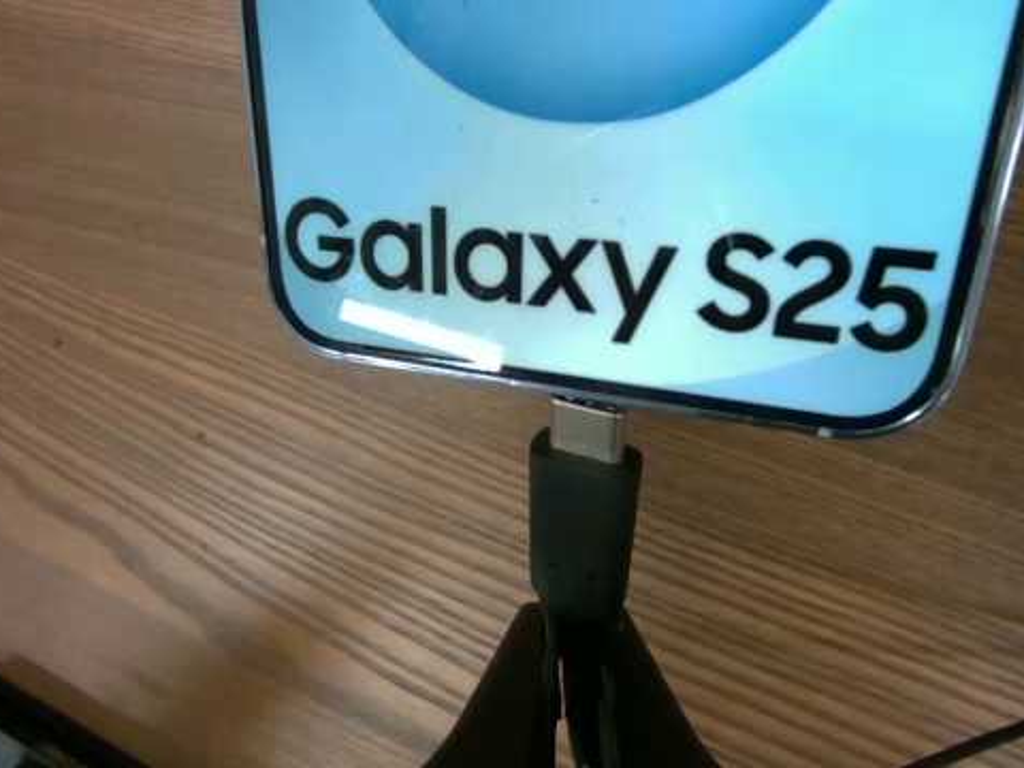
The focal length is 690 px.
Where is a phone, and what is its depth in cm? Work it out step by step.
Position in the image: (621, 201)
Edges: (265, 217), (999, 217)
Span in the image = 999 - 265 = 734 px
Actual span: about 7.0 cm
Depth = focal length * actual span / span in the image = 690 * 7.0 / 734 = 6.6 cm
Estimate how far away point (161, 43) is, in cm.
32.1
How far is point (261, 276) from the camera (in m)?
0.31
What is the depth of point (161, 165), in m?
0.33
